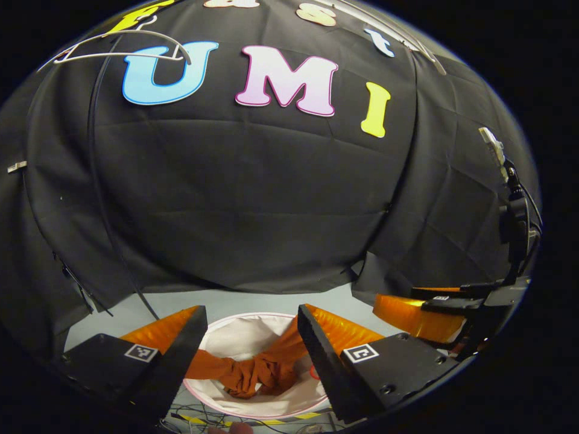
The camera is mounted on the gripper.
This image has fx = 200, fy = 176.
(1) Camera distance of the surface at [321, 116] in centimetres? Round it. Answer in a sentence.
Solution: The depth of the surface at [321, 116] is 57 centimetres.
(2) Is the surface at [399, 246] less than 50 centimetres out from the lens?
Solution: no
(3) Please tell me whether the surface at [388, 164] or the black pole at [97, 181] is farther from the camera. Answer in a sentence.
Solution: In this photo, of the surface at [388, 164] and the black pole at [97, 181], the more distant one is the surface at [388, 164].
